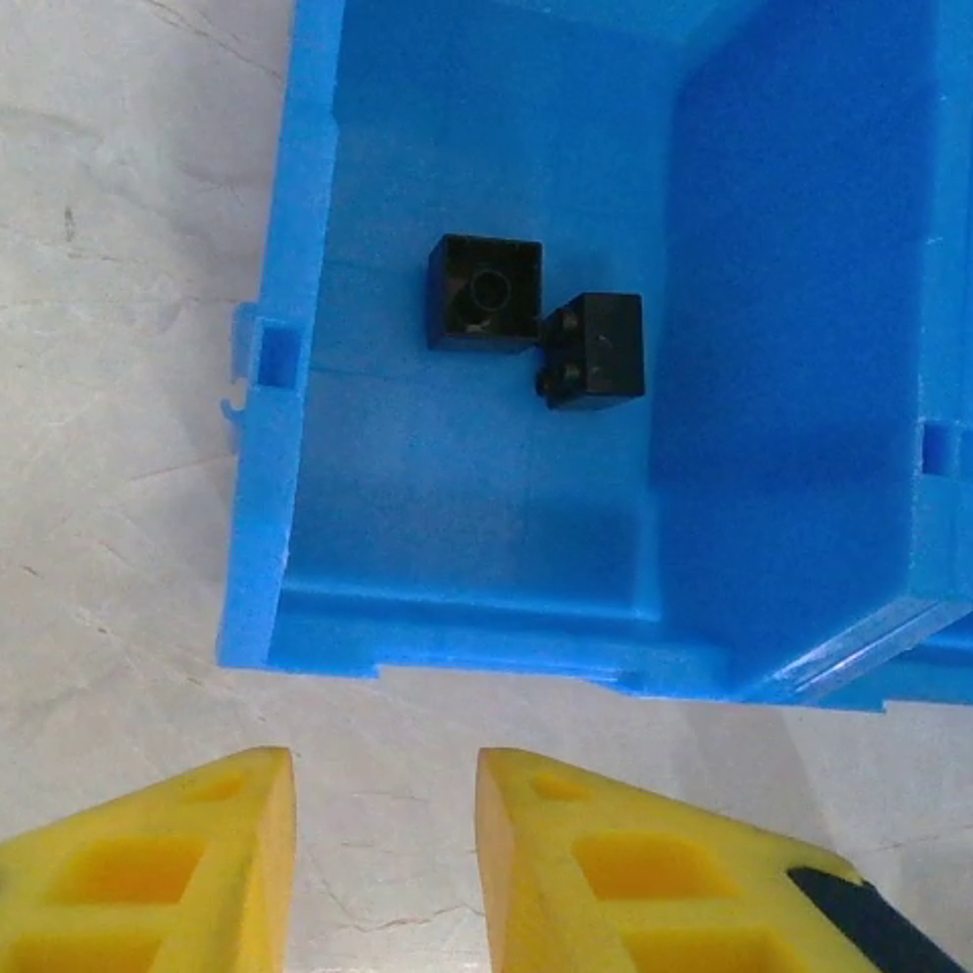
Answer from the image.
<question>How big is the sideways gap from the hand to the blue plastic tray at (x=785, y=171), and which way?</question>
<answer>114 mm to the right.</answer>
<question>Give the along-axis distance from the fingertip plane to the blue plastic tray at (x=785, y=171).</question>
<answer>170 mm.</answer>
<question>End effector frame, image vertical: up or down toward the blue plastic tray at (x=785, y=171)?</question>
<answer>Up.</answer>
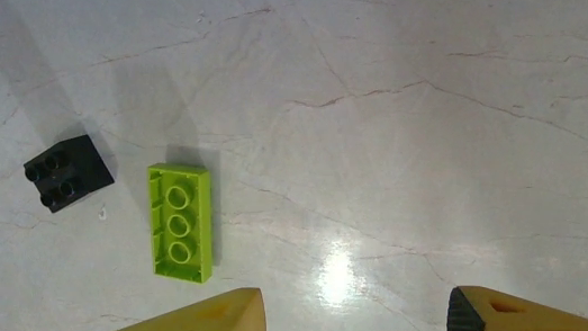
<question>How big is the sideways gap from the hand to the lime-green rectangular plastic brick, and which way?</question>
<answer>92 mm to the left.</answer>
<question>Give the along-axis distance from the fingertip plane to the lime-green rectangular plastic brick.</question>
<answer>130 mm.</answer>
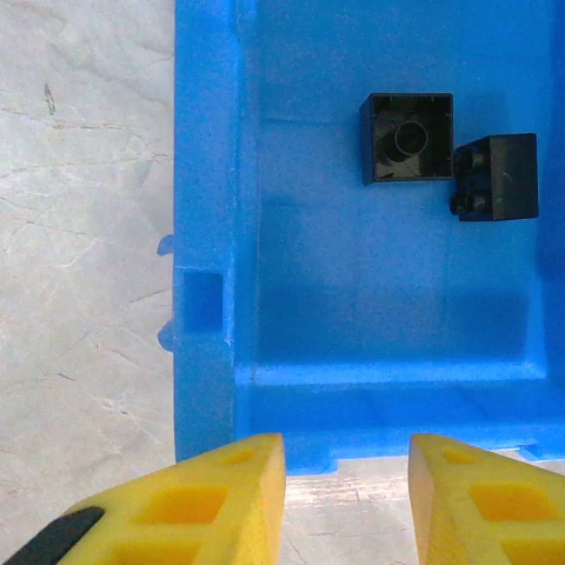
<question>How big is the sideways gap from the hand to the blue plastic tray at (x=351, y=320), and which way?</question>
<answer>3 mm to the right.</answer>
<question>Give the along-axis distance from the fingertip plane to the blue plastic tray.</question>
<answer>103 mm.</answer>
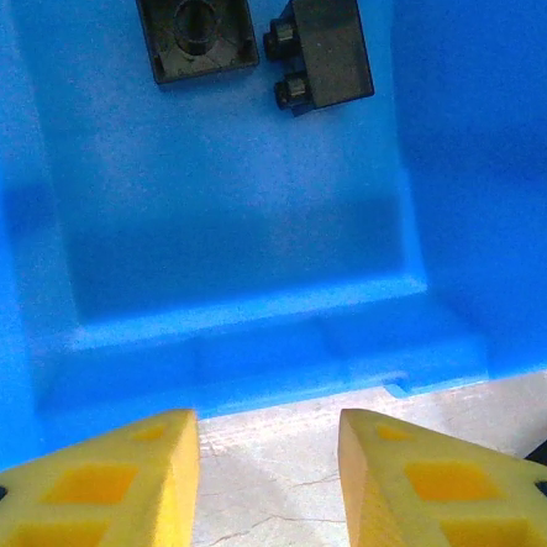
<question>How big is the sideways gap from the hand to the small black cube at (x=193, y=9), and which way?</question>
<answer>22 mm to the left.</answer>
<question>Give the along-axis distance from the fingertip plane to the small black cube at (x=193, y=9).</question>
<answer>91 mm.</answer>
